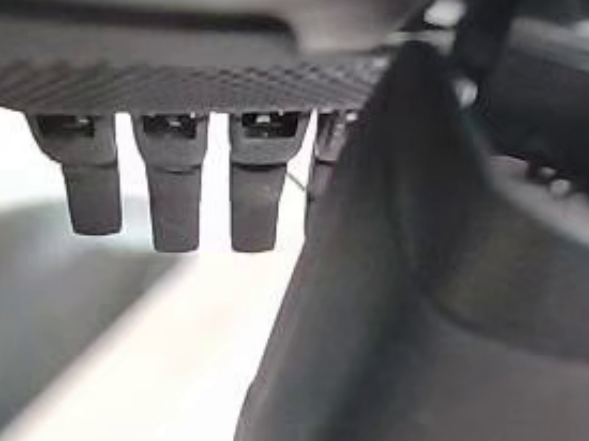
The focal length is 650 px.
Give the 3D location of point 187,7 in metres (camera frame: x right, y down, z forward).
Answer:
(-0.010, -0.019, 0.058)

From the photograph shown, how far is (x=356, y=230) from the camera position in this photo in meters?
0.064

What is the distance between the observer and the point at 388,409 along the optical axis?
61 mm

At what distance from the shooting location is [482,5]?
60 millimetres

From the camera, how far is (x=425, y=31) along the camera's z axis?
6.3cm

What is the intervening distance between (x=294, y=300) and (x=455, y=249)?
26 millimetres

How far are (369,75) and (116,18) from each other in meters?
0.028

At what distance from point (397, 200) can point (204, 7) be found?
2.4 centimetres

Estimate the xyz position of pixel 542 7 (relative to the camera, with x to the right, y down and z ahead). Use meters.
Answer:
(0.019, -0.016, 0.056)

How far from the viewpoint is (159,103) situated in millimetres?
84

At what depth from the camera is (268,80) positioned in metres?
0.075

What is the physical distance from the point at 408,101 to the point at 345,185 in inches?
0.41

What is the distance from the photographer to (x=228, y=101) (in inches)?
3.30

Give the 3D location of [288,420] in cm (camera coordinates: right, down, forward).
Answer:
(-0.1, 2.2, 7.1)

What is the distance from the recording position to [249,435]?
81mm

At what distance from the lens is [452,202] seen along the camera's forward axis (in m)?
0.055
